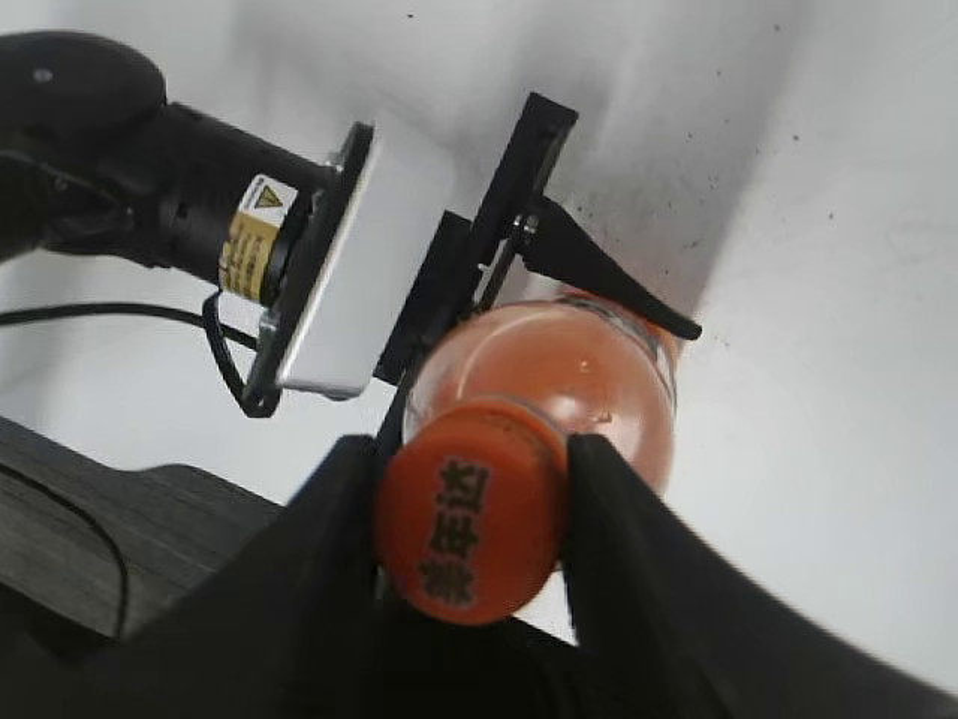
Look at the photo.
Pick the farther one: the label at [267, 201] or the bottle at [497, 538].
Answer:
the label
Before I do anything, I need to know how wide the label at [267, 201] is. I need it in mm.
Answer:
15 mm
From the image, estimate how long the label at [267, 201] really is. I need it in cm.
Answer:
4.2 cm
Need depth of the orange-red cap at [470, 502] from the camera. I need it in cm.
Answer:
10.5 cm
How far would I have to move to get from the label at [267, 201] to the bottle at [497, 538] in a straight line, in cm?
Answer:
17.4 cm
